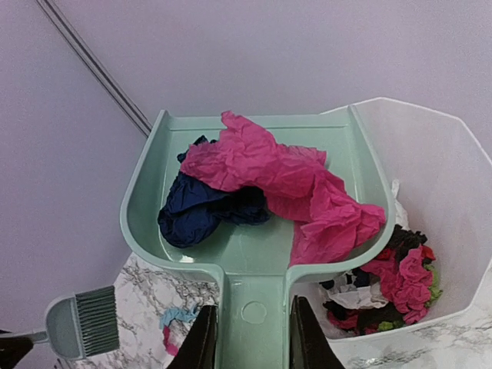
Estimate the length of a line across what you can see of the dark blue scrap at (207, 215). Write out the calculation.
Actual span ≈ 5.2 cm
Edge pixels: (164, 206), (253, 225)
Apparent span = √((253 - 164)² + (225 - 206)²) = 91 px
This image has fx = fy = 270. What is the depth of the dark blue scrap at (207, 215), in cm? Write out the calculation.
Depth = focal length · actual span / apparent span = 270 · 5.2 / 91 = 15.4 cm
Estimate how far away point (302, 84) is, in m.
0.414
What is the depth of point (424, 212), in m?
0.274
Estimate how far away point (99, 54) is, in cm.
58.2
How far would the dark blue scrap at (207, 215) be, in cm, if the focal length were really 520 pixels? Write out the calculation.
Depth = focal length · actual span / apparent span = 520 · 5.2 / 91 = 29.7 cm
